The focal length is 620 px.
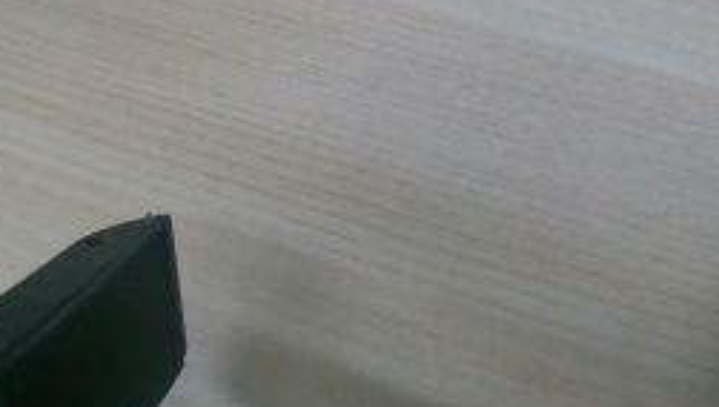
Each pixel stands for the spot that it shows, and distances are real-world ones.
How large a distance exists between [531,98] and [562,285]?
35mm

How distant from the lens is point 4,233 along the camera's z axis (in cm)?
12.6

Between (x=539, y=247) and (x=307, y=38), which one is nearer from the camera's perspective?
(x=539, y=247)

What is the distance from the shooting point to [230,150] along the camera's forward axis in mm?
121

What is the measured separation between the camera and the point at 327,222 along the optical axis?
113 millimetres

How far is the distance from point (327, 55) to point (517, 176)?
4.4 centimetres

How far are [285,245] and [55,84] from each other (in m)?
0.062

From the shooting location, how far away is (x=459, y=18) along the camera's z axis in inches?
4.69

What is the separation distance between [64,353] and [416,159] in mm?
66

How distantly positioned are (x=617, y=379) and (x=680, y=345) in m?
0.012

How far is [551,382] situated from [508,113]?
4.7cm

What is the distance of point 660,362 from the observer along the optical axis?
0.094 metres

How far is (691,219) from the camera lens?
0.326ft

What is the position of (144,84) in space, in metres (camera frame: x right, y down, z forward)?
(-0.043, -0.024, 0.129)

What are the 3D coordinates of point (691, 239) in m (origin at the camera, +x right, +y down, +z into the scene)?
(0.055, 0.006, 0.098)

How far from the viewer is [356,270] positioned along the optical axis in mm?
109

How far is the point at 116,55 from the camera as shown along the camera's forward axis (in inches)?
5.23

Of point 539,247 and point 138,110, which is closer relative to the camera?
point 539,247

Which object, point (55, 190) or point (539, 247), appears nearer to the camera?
point (539, 247)

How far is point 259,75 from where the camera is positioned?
124 millimetres

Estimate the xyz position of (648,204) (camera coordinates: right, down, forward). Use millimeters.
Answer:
(49, 0, 101)
